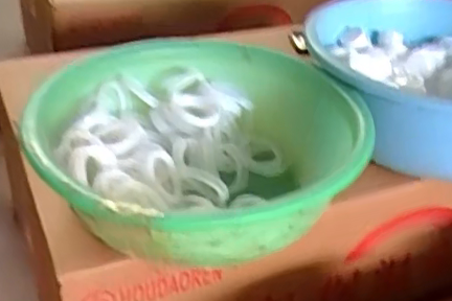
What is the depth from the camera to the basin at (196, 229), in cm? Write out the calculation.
Edges: (18, 124), (368, 162)
Real span parallel to the image plane ~ 39.0 cm
Span in the image = sqrt((368 - 18)**2 + (162 - 124)**2) = 352 px
Focal length ~ 650 px
Distance from the camera = focal length * real span / span in the image = 650 * 39.0 / 352 = 72.0 cm
